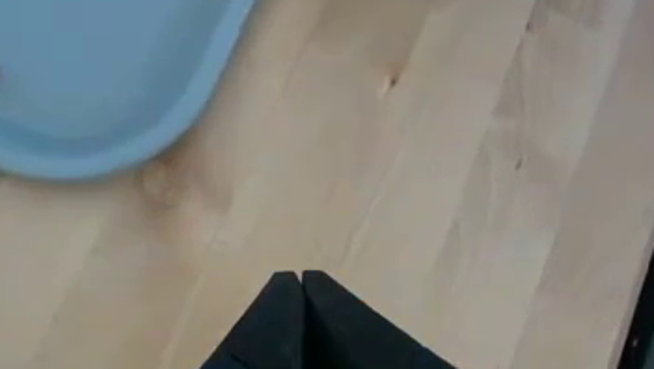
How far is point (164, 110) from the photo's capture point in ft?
0.827

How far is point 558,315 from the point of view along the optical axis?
11.58 inches

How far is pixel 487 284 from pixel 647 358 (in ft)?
0.272

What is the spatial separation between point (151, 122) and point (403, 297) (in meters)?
0.136

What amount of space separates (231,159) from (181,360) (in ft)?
0.297

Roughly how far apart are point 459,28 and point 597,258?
0.127 meters

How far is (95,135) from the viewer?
254 mm

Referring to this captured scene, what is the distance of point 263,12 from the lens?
0.934ft

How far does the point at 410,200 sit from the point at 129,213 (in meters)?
0.128

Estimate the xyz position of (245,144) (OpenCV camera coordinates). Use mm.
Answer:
(-38, -18, 272)

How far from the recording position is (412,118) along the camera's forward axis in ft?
0.962

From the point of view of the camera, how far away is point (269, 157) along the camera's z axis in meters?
0.273

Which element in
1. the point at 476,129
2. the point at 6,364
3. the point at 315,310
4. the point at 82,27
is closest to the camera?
the point at 315,310

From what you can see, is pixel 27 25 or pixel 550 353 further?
pixel 550 353

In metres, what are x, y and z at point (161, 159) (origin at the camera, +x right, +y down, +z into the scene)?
(-0.074, -0.011, 0.261)

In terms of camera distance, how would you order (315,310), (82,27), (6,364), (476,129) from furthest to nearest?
(476,129), (82,27), (6,364), (315,310)

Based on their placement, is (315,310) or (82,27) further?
(82,27)

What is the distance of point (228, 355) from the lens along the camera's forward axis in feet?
0.234

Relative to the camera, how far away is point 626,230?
31.0cm

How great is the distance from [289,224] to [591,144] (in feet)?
0.506

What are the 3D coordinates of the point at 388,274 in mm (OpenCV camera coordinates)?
(26, 41, 278)

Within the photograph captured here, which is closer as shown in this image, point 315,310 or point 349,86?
point 315,310

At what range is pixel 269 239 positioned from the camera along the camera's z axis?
0.876 feet
